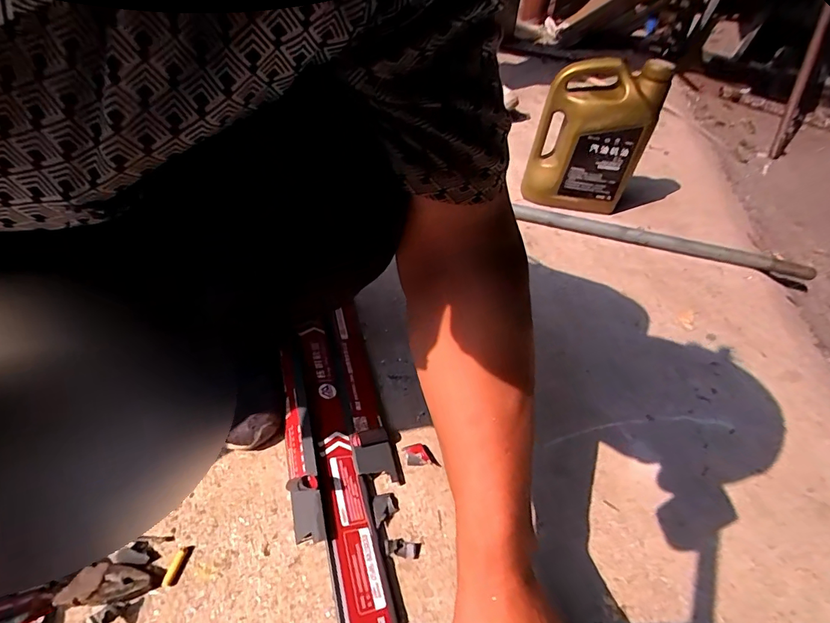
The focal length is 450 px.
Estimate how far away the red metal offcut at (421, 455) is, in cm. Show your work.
Edge pixels: (405, 463), (439, 463)
Physical size ≈ 3.9 cm
Apparent size = 439 - 405 = 34 px
Depth = focal length * physical size / apparent size = 450 * 3.9 / 34 = 51.6 cm
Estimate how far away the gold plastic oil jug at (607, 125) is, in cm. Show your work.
Edge pixels: (619, 57), (568, 209)
Physical size ≈ 29.9 cm
Apparent size = sqrt((619 - 568)^2 + (209 - 57)^2) = 160 px
Depth = focal length * physical size / apparent size = 450 * 29.9 / 160 = 84.1 cm
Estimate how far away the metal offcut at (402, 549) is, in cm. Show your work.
Edge pixels: (383, 544), (420, 552)
Physical size ≈ 3.8 cm
Apparent size = sqrt((420 - 383)^2 + (552 - 544)^2) = 38 px
Depth = focal length * physical size / apparent size = 450 * 3.8 / 38 = 45.0 cm
